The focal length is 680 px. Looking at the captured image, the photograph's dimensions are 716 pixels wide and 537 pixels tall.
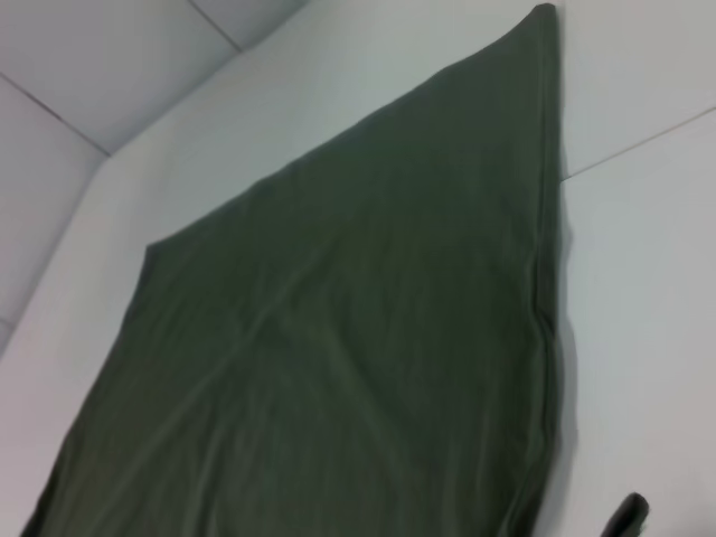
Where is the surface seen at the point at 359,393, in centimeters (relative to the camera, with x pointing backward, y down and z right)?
(-41.1, 7.4, -0.3)

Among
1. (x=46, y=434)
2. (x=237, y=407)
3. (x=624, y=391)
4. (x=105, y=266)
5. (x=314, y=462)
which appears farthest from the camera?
(x=105, y=266)

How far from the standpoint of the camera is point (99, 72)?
1105 millimetres

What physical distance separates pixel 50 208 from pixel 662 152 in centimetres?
104.5

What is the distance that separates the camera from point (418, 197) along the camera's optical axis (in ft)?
1.614

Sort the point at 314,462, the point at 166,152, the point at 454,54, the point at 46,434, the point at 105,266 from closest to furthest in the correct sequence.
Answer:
1. the point at 314,462
2. the point at 454,54
3. the point at 46,434
4. the point at 105,266
5. the point at 166,152

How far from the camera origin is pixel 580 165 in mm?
399

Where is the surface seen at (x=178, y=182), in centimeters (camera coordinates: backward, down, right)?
(-89.5, -11.7, -24.4)

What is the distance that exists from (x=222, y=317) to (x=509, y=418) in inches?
13.02

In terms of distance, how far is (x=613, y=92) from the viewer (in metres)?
0.416

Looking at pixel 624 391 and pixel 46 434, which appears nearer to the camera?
pixel 624 391

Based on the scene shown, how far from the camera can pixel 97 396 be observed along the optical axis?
668 mm

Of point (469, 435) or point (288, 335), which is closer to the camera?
point (469, 435)

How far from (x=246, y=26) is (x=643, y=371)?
0.862 meters

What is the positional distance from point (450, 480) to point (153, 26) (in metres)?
0.906

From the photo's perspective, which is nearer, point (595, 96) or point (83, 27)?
point (595, 96)

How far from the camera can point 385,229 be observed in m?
0.497

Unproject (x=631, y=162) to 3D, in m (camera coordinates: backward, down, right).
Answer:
(-0.373, -0.059, 0.146)

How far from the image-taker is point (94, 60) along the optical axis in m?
1.087

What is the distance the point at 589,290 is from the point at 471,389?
0.256 ft

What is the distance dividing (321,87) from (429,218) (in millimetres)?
334

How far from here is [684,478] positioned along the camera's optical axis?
0.860 ft

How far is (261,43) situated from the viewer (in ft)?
3.287
